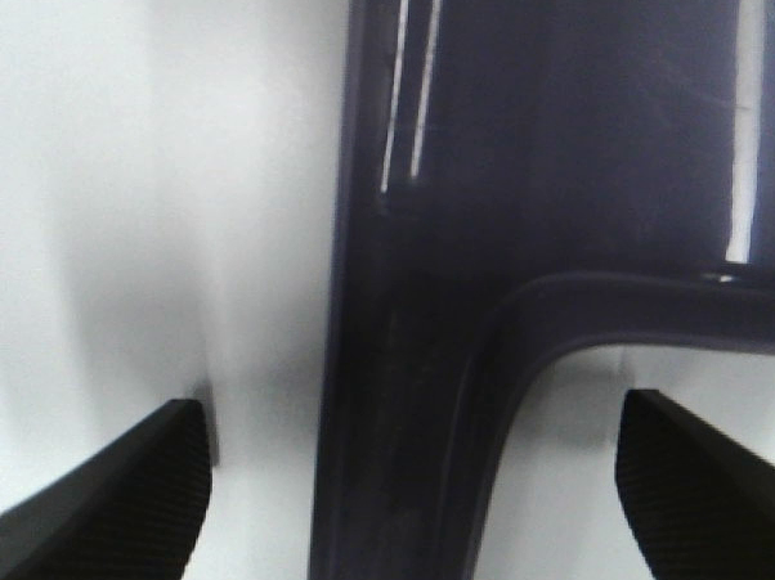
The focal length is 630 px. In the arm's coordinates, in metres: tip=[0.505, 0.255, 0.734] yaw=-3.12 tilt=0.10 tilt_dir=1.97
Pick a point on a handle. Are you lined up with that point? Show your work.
Handle: pixel (401, 443)
Going straight down, the gripper lands at: (408, 435)
Offset right in the image ≈ -0.002 m
Offset up in the image ≈ -0.002 m
Image right, in the arm's axes = (cos(yaw), sin(yaw)) = (cos(-3.12), sin(-3.12)) = (-1.000, -0.022)
Image up, in the arm's axes = (-sin(yaw), cos(yaw)) = (0.022, -1.000)
Move = offset right × image right + offset up × image up = -0.002 × (-1.000, -0.022) + (-0.002) × (0.022, -1.000) = (0.002, 0.002) m
Goal = tip + move = (0.505, 0.255) + (0.002, 0.002) = (0.507, 0.257) m
Distance to move = √(0.002² + 0.002²) = 0.003 m
Lined up (within 0.02 m)? 0.003 < 0.02, so yes
